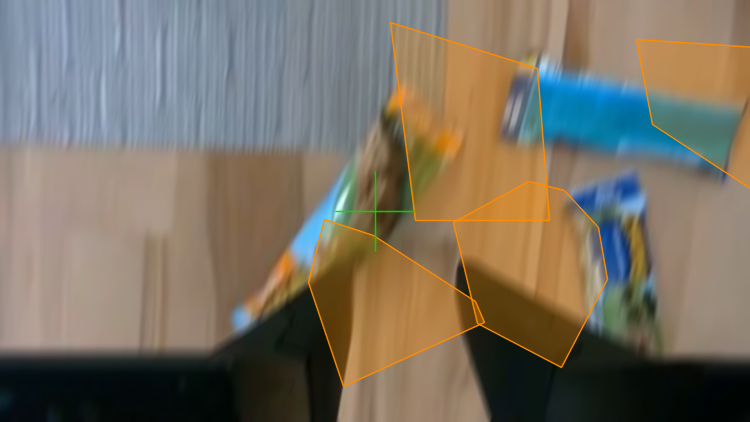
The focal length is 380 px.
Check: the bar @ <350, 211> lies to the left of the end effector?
yep
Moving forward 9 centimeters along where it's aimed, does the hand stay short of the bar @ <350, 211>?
nope
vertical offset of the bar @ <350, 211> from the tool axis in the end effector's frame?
0.1 centimeters up
